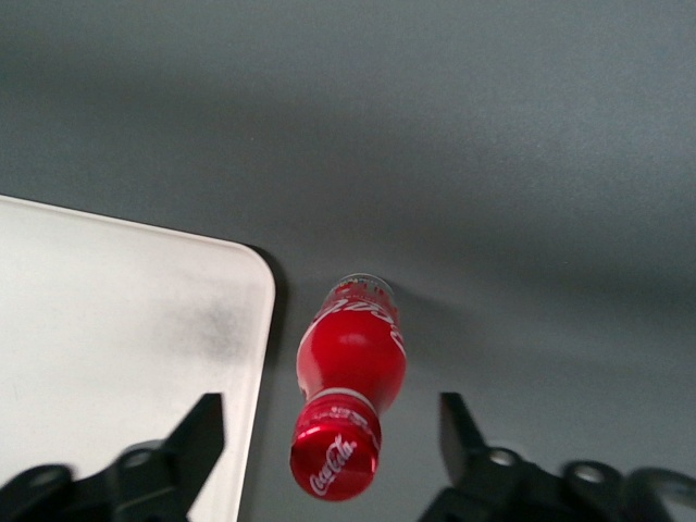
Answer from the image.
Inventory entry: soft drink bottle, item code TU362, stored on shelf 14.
What is the distance between the spot at pixel (x=234, y=234) and the coke bottle near (x=348, y=397), measured point to point? -> 195 millimetres.
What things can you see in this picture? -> A Coca-Cola bottle, a whitish tray and black gripper fingers
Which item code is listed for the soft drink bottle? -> TU362
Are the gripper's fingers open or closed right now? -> Open
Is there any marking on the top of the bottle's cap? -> Yes, the cap has the Coca-Cola name on it in white script.
